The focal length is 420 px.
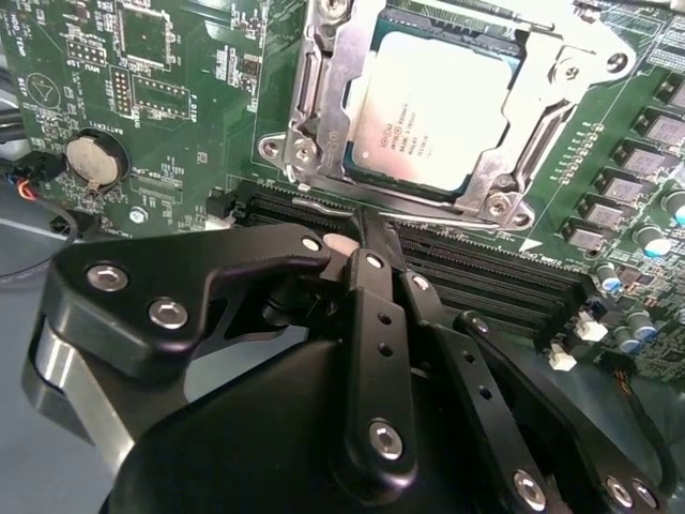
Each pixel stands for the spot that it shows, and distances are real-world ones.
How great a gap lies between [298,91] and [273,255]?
0.063 m

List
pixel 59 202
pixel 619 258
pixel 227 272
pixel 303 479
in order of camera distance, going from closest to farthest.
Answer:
1. pixel 303 479
2. pixel 227 272
3. pixel 619 258
4. pixel 59 202

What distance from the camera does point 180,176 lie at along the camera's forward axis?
167 mm

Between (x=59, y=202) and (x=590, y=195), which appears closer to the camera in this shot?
(x=590, y=195)

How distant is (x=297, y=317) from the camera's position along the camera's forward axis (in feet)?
0.361

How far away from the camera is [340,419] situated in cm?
6.7

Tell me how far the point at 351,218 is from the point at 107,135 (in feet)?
0.322

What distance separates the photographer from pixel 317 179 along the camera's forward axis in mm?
154

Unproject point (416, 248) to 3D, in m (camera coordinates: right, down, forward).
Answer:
(0.030, -0.002, 0.168)

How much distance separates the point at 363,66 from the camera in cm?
12.5

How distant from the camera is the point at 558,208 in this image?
5.98 inches

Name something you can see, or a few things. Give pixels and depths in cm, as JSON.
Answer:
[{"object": "green motherboard", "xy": [162, 119], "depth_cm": 15.3}, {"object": "round coin battery", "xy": [94, 160], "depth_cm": 16.0}]

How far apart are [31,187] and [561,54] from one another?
0.607 ft

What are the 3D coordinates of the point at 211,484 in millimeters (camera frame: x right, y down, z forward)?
(-17, 30, 54)

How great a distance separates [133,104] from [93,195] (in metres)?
0.050

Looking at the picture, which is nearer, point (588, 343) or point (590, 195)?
point (590, 195)

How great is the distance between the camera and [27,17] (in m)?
0.137

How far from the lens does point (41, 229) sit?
186mm
